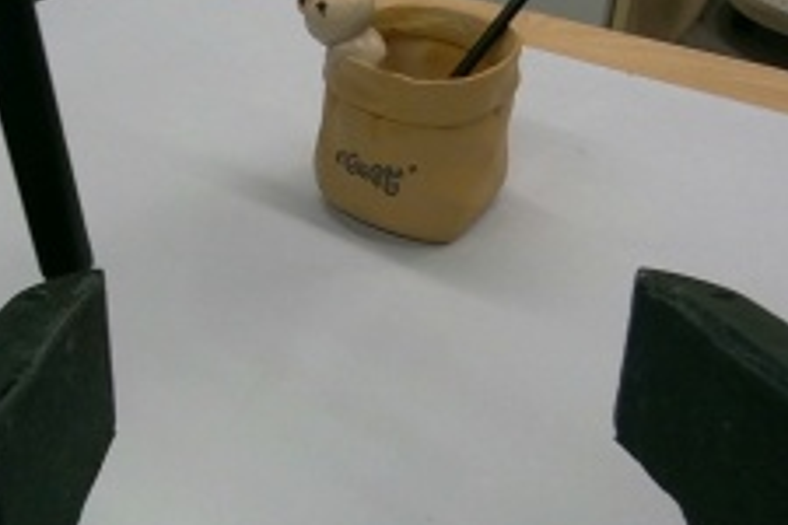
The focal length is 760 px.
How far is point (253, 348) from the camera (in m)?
0.28
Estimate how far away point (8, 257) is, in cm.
33.7
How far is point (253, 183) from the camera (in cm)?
36.8
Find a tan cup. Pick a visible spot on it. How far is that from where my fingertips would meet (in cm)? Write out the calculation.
Where the fingertips would meet: pixel (359, 312), depth ≈ 11.2 cm
Tan cup: pixel (411, 138), depth ≈ 29.3 cm
Forward = object depth − fingertip depth = 29.3 − 11.2 = 18.1 cm
Right of the fingertips ≈ 3.4 cm
Down from the fingertips ≈ -5.7 cm
Total distance = √(forward² + right² + down²) = √(18.1² + 3.4² + (-5.7)²) = 19.3 cm
